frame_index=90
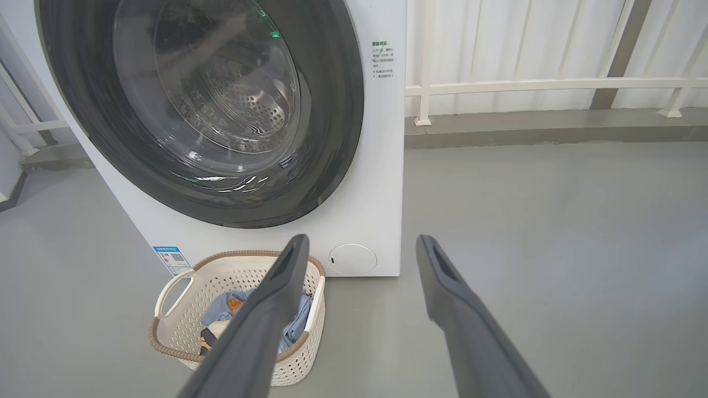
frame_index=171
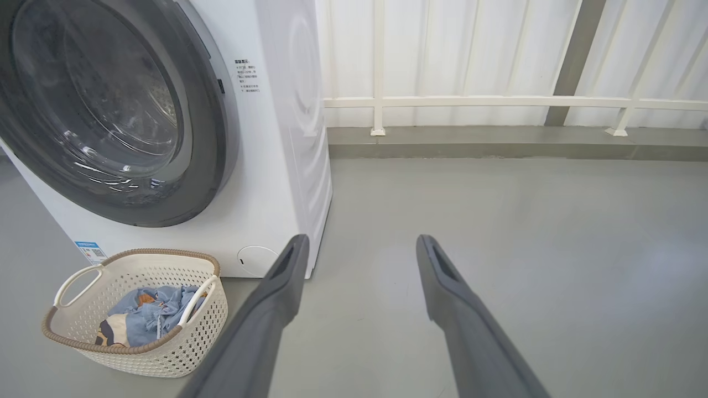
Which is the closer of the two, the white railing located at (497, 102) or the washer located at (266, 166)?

the washer

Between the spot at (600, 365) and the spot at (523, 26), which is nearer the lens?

the spot at (600, 365)

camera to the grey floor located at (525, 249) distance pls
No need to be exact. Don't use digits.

seven hundred thirty-two millimetres

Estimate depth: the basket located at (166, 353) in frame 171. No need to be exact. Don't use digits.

four hundred thirty millimetres

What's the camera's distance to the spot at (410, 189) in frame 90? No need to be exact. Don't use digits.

nine hundred sixty-seven millimetres

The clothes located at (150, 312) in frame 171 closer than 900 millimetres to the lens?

yes

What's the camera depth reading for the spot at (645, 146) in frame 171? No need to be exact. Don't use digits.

one thousand ninety-eight millimetres

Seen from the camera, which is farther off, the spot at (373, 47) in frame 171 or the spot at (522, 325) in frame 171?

the spot at (373, 47) in frame 171

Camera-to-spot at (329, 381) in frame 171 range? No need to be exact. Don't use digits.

four hundred eighty millimetres

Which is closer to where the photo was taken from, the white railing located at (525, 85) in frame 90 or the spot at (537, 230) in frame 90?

the spot at (537, 230) in frame 90

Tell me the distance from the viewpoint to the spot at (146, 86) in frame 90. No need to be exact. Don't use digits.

four hundred forty-seven millimetres

